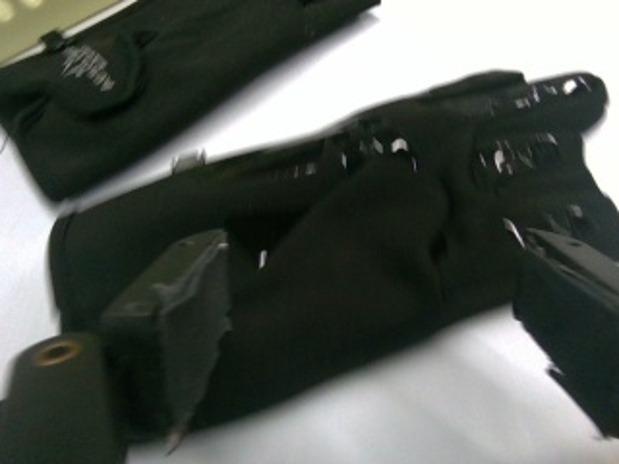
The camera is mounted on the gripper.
- Compare the depth of the spot at [331, 410] and the spot at [513, 171]; which is closer to the camera?
- The spot at [331, 410]
- Can you estimate how far the spot at [331, 410] is from the black glove near [345, 240]?
- 2.1 in
- Depth to the black glove near [345, 240], please.
- 5.6 in
